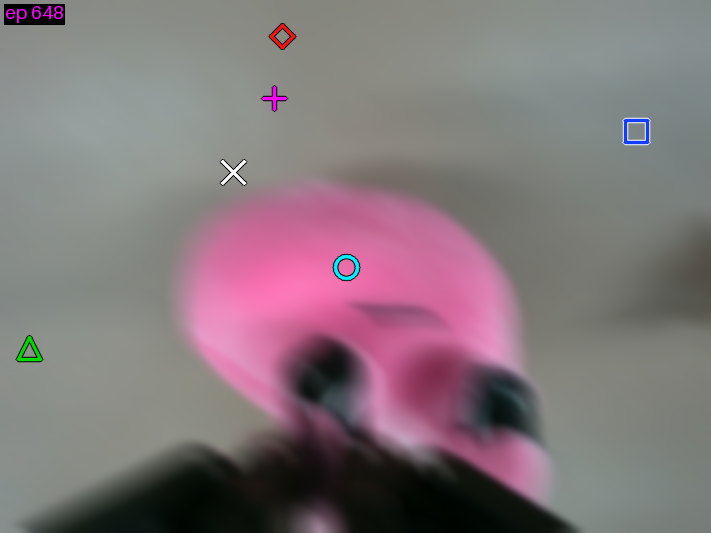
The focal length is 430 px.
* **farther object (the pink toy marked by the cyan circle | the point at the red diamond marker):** The point at the red diamond marker
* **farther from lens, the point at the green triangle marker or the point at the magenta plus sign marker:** The point at the green triangle marker
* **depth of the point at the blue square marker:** 38.7 cm
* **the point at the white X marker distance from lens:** 37.1 cm
